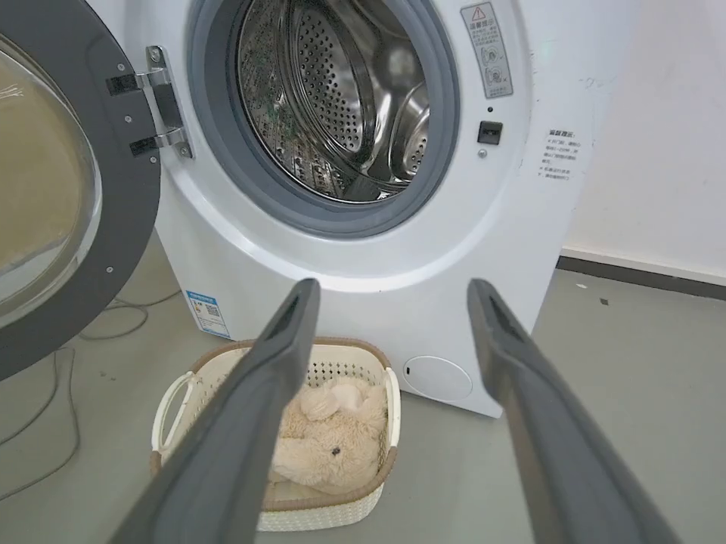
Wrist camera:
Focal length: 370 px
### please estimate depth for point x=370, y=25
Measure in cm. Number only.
68.5

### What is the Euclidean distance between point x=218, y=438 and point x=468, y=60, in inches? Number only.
14.8

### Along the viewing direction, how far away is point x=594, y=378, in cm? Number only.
68.5

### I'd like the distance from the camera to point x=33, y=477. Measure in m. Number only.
0.586

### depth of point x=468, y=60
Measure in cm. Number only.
33.8

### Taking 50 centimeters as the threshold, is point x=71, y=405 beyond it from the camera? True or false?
true

